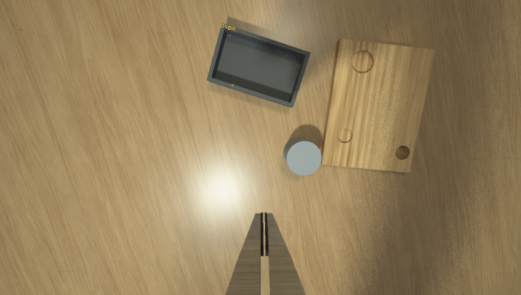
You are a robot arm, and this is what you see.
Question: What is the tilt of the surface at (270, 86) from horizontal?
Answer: 0 deg

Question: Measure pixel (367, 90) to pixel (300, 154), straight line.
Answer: 4.4in

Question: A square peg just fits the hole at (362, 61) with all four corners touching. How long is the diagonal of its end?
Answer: 1.0in

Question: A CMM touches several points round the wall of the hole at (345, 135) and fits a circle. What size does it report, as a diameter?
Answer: 0.7in

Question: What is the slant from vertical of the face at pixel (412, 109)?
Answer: 90 deg

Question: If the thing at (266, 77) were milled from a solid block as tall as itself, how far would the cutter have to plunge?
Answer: 0.9in

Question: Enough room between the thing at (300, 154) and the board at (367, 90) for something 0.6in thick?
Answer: nope

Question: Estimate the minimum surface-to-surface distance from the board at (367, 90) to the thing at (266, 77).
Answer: 1.3in

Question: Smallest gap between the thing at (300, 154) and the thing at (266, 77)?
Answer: 1.5in

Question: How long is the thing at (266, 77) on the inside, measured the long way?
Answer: 3.7in

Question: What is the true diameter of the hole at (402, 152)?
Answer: 0.7in

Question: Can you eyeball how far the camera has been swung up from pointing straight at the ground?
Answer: 9 deg

